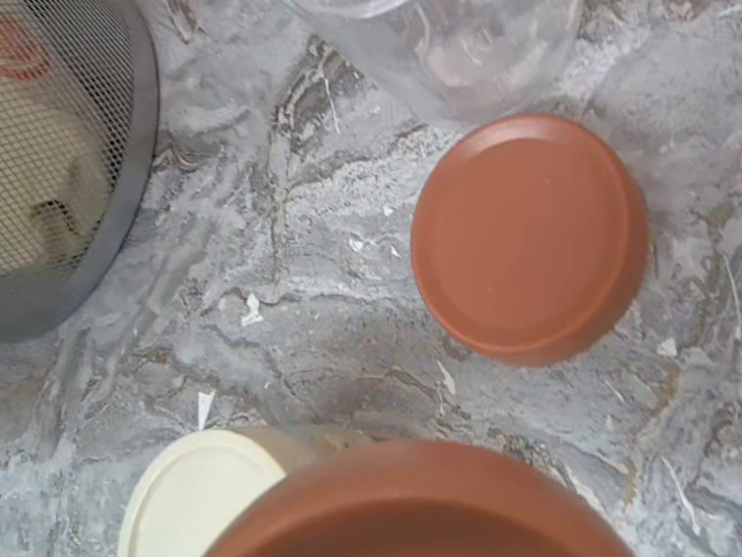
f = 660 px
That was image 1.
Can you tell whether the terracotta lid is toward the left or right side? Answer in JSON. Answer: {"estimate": "right"}
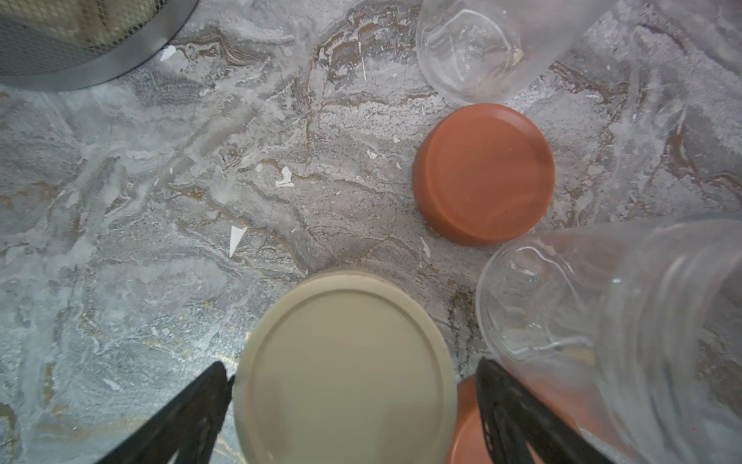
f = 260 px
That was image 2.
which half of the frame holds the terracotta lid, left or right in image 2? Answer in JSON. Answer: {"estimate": "right"}
